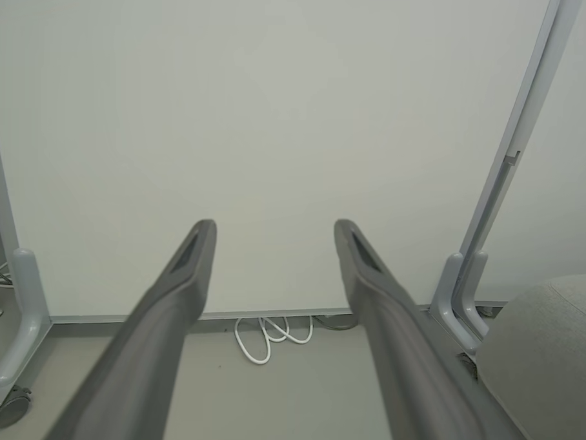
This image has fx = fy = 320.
If you measured straight from the seat at (x=582, y=345) to the pale partition panel at (x=260, y=113) with a ruler, what would you get (cm)? -> 60.3
How far from the camera would you say the seat at (x=582, y=345) is (cm)? -> 44.6
i need the depth for the pale partition panel at (x=260, y=113)
[cm] -> 54.9
What's the camera's distance to the surface at (x=101, y=308) (cm)? -> 65.8
closest to cam between the surface at (x=150, y=109) and the surface at (x=484, y=119)? -> surface at (x=150, y=109)
Which is the far one, the surface at (x=371, y=59) or the surface at (x=500, y=292)? -> surface at (x=500, y=292)
Quick check: how far is the surface at (x=500, y=292) from the surface at (x=168, y=149) (cm)? -> 93.7
